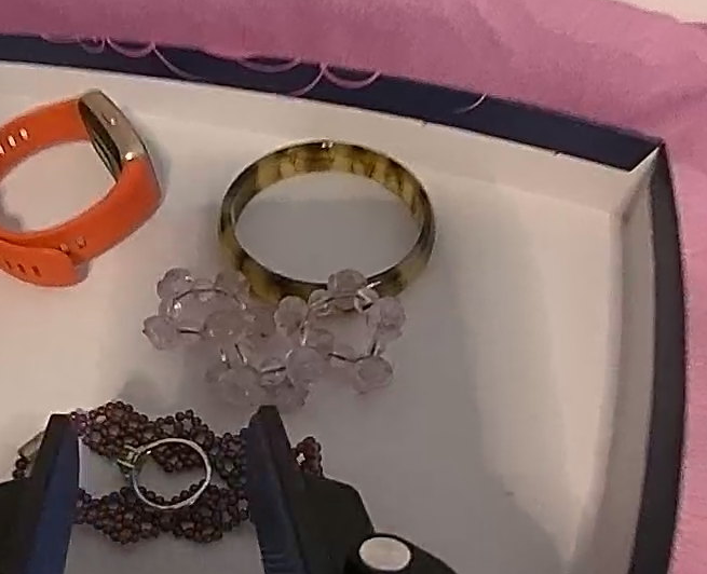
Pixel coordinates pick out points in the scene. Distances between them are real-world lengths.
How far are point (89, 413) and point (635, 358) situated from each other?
0.138m

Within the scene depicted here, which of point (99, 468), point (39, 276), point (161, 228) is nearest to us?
point (99, 468)

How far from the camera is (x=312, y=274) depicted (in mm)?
180

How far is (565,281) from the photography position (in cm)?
18.3

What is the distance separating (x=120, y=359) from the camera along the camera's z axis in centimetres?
16.1

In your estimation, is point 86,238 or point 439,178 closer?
point 86,238

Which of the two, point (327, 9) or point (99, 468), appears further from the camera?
point (327, 9)

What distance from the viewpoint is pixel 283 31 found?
0.252 meters

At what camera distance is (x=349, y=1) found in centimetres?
24.0

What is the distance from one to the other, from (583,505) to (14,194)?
194mm

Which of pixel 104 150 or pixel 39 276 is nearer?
pixel 39 276

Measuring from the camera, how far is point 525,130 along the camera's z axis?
190mm

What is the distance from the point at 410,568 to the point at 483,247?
0.123 meters

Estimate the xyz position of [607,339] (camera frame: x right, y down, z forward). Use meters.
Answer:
(0.070, 0.014, 0.172)

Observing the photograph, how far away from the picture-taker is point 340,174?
8.05 inches

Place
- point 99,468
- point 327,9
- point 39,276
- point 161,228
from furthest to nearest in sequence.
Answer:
1. point 327,9
2. point 161,228
3. point 39,276
4. point 99,468

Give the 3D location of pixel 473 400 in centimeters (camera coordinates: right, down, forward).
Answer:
(3.0, 2.7, 15.9)

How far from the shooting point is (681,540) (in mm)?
140

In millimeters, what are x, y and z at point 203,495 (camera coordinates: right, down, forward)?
(-31, 46, 138)

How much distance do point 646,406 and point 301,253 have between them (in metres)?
0.101

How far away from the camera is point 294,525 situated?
8.7cm

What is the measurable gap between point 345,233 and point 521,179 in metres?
0.059

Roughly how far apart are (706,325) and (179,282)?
15.4cm
